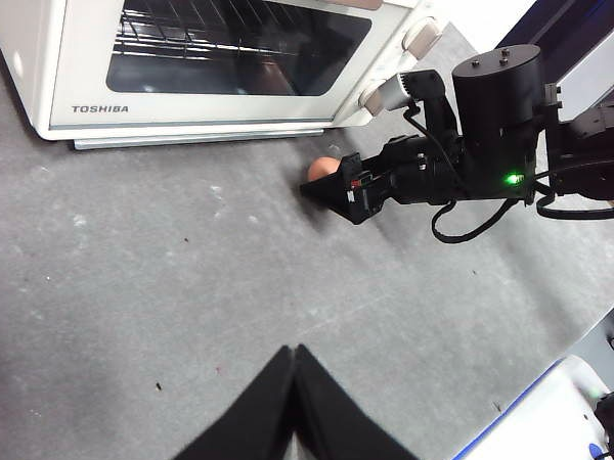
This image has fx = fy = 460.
- distance from fingertips to the egg at column 321, row 169: 37.4 cm
- side shift to align with the oven at column 215, row 61: left: 6.3 cm
- Up/down to aim the gripper at the oven at column 215, row 61 (camera frame): up
- fingertips to the oven at column 215, row 61 along approach axis: 28.8 cm
